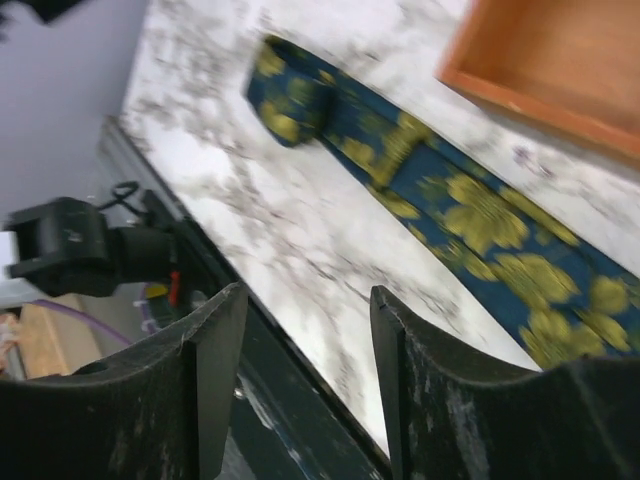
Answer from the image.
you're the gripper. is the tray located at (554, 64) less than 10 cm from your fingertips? No.
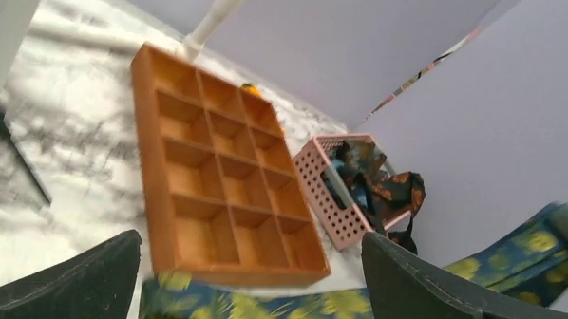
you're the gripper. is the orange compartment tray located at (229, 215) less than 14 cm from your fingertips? No.
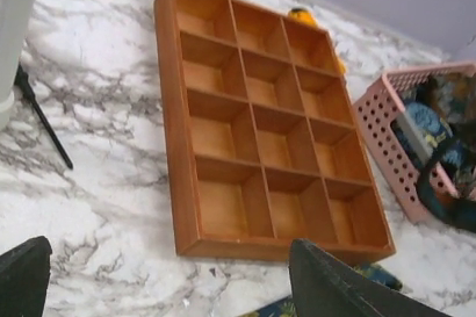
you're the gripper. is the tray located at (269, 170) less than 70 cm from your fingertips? Yes.
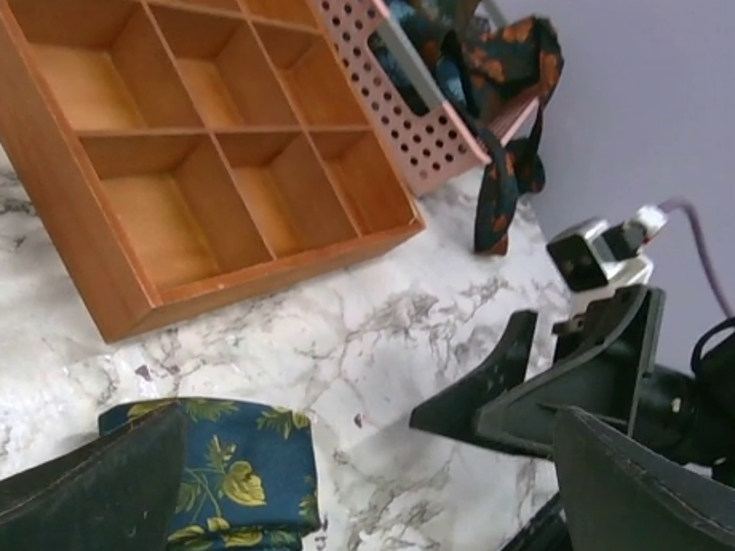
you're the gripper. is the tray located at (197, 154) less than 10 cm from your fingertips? No.
